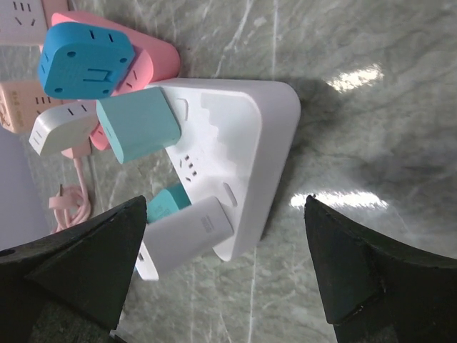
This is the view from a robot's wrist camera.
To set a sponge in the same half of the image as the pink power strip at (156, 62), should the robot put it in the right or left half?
left
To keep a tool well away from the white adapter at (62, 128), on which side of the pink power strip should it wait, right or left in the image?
right
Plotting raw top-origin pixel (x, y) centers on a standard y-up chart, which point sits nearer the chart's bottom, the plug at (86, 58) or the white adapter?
the plug
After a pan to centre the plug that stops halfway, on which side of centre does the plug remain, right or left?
left
